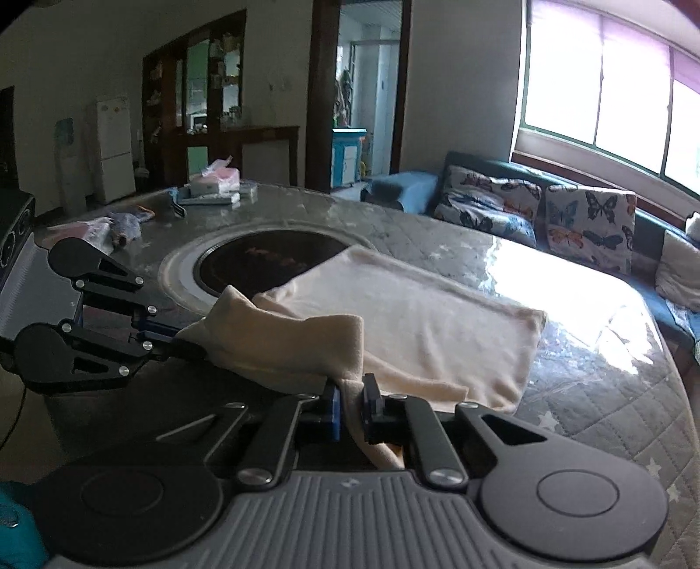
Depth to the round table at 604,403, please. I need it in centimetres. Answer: Somewhere near 24.4 centimetres.
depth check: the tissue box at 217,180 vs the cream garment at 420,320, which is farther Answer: The tissue box is the farther one.
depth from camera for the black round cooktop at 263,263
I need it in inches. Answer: 17.8 inches or so.
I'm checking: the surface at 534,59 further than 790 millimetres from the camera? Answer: yes
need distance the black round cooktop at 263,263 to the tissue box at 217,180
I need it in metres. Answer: My estimate is 0.411 metres.
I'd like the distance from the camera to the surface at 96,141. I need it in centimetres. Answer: 296.4 centimetres.
